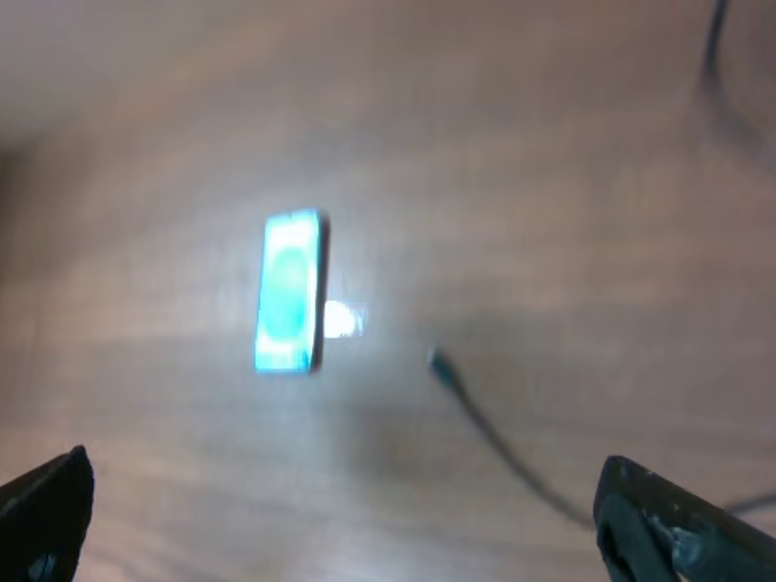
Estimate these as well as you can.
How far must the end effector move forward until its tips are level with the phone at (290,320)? Estimated 351 millimeters.
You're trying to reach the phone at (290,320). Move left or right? Left!
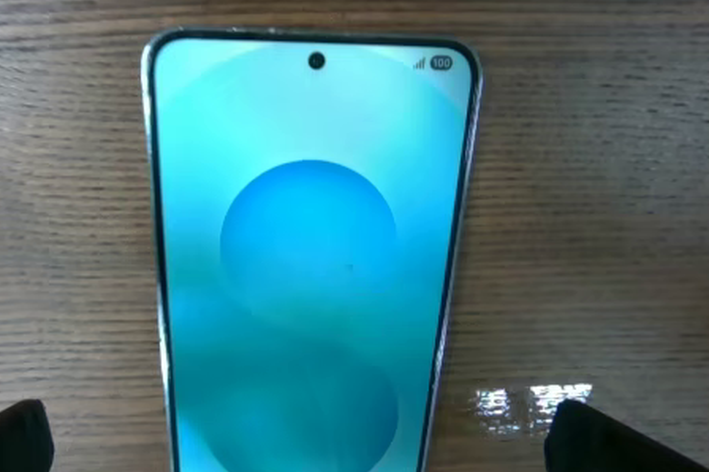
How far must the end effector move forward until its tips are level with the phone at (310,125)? Estimated 46 millimeters.
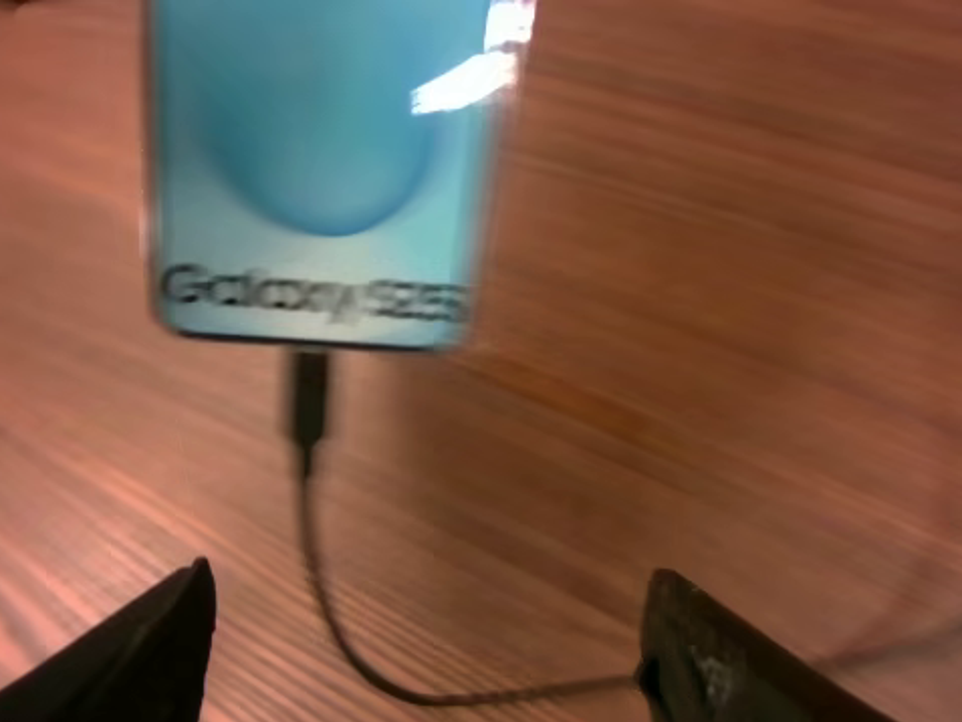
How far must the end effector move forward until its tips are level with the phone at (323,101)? Estimated 69 millimeters.
